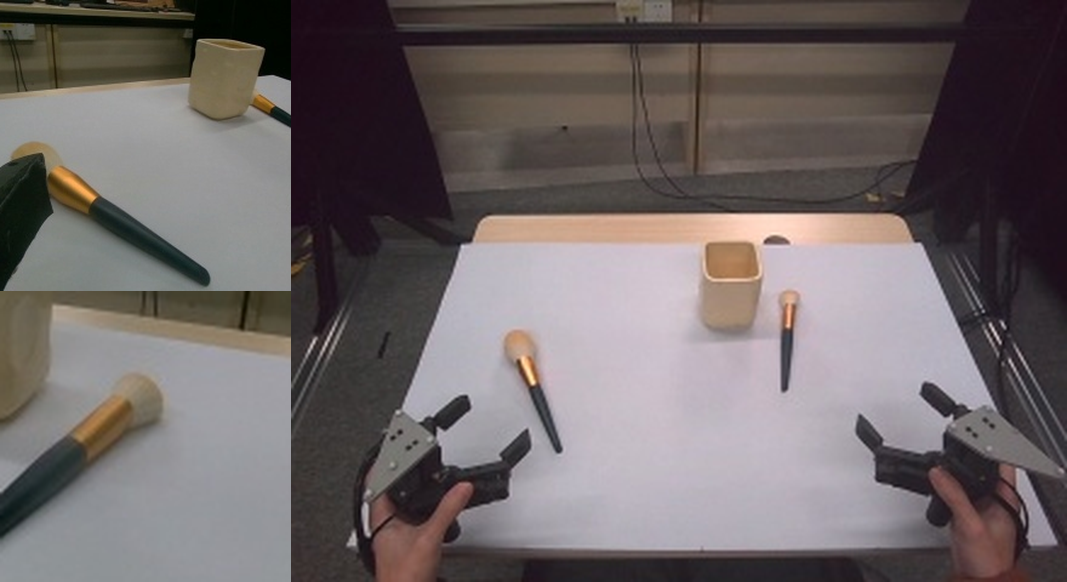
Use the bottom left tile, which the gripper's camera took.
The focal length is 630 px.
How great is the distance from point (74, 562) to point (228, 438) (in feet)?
0.422

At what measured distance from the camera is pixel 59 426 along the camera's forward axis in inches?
13.61

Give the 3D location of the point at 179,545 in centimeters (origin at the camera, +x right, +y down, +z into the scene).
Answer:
(1.3, 4.5, 26.5)

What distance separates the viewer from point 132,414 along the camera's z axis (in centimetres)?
33.6

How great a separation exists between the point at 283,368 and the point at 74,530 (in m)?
0.219

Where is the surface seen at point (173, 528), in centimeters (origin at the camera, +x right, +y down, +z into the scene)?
(1.1, 3.9, 27.5)

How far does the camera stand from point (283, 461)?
0.329 m

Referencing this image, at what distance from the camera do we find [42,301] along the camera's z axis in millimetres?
346

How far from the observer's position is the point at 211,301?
160.6 centimetres

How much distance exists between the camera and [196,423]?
35.8 centimetres

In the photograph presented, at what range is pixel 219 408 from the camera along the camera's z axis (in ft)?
1.234

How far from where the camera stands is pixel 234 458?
32.8cm

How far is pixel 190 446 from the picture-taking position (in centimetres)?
33.5

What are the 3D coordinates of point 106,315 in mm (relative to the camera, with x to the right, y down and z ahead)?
(-38, -110, 583)

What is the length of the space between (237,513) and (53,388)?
152 mm
